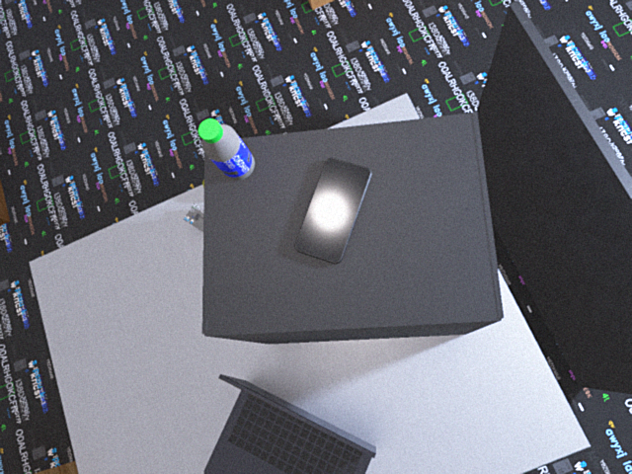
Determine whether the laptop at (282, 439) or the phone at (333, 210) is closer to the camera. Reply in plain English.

The phone is closest.

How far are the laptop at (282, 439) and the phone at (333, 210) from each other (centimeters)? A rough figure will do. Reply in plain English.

Best guess: 55 centimetres.

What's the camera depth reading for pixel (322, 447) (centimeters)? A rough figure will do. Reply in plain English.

Roughly 103 centimetres.

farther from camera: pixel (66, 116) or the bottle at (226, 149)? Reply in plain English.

Probably pixel (66, 116).

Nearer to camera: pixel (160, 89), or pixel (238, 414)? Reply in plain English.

Pixel (238, 414), by the look of it.

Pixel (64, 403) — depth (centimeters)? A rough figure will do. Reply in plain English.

115 centimetres, roughly.

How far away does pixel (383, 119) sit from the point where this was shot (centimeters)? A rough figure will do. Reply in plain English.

About 119 centimetres.

